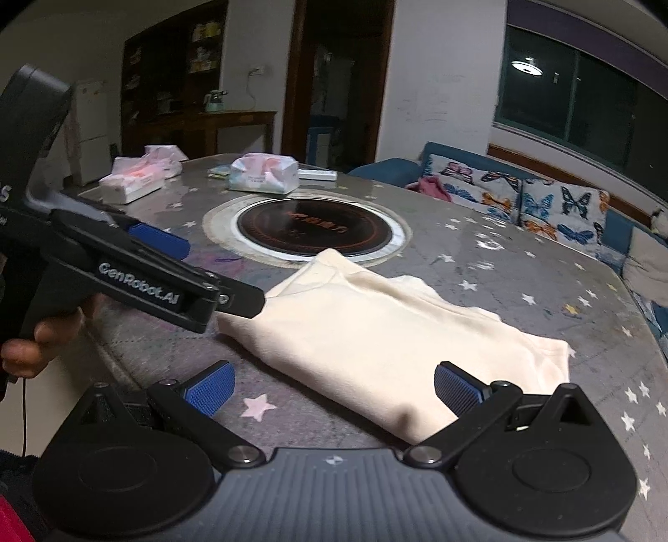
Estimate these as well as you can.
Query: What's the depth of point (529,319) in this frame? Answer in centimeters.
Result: 29.9 cm
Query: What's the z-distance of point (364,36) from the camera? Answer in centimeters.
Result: 289.1 cm
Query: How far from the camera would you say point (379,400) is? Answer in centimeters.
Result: 17.5 cm
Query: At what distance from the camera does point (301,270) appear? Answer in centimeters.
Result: 30.7 cm
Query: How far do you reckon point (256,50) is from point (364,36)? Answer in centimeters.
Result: 163.7 cm
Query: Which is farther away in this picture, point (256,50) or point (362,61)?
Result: Point (362,61)
